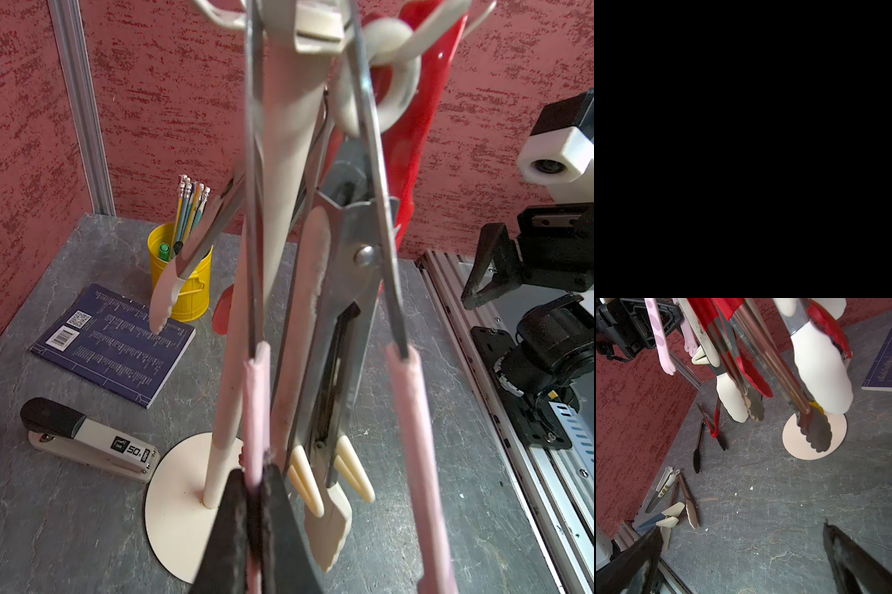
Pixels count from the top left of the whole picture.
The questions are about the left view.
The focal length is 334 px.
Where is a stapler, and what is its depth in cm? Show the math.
Location: (90, 441)
Edge pixels: (20, 416), (155, 464)
Apparent span = sqrt((155 - 20)**2 + (464 - 416)**2) = 143 px
Actual span ~ 14.7 cm
Distance = focal length * actual span / apparent span = 334 * 14.7 / 143 = 34.3 cm
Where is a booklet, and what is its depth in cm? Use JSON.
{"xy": [116, 345], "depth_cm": 47.7}
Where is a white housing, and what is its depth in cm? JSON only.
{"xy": [573, 159], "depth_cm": 22.3}
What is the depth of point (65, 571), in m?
0.316
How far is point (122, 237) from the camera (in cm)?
64.9
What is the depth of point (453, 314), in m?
0.645
